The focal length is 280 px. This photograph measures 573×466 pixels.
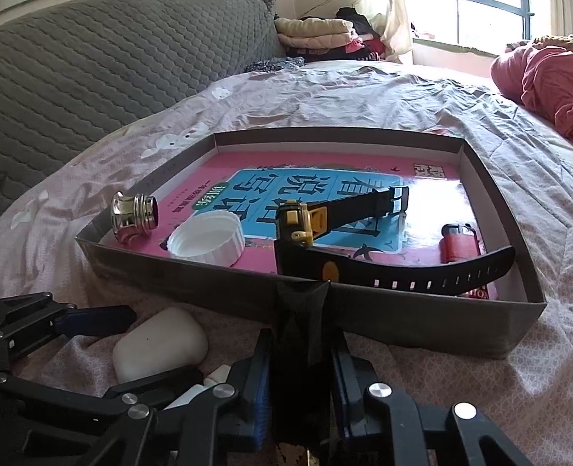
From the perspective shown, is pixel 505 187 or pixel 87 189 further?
pixel 87 189

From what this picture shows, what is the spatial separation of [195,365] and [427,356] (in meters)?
0.113

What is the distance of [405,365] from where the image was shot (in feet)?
0.357

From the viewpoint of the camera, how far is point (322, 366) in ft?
0.287

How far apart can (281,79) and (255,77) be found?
0.221 metres

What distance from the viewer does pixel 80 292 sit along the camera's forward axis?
0.173m

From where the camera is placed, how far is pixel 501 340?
93 mm

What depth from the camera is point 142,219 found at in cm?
20.1

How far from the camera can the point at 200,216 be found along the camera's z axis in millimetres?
194

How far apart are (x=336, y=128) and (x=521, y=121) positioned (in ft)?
1.471

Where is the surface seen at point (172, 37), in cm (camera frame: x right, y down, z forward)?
(-46.3, -79.4, 86.3)

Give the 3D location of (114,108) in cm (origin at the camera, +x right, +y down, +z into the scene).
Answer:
(-54.5, -40.7, 71.3)

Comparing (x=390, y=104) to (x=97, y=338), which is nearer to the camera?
(x=97, y=338)

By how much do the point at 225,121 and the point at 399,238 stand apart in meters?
0.407

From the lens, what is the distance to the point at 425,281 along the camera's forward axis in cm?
10.5

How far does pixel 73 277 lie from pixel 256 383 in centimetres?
20.5

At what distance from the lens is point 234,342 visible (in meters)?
0.136

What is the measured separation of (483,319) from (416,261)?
6.5cm

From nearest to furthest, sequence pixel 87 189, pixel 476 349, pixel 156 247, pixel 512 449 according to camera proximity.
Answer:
pixel 512 449 → pixel 476 349 → pixel 156 247 → pixel 87 189

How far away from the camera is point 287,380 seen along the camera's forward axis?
8.8cm

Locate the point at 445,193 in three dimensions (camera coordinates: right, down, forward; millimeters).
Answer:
(134, -36, 211)

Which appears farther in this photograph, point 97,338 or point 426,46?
point 426,46

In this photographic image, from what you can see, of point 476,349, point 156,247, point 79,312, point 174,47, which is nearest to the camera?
point 476,349
